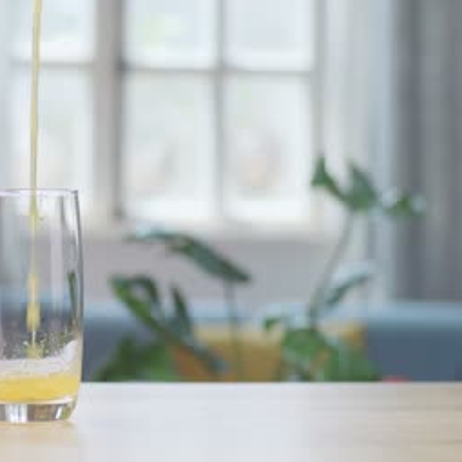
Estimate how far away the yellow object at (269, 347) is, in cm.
364.0
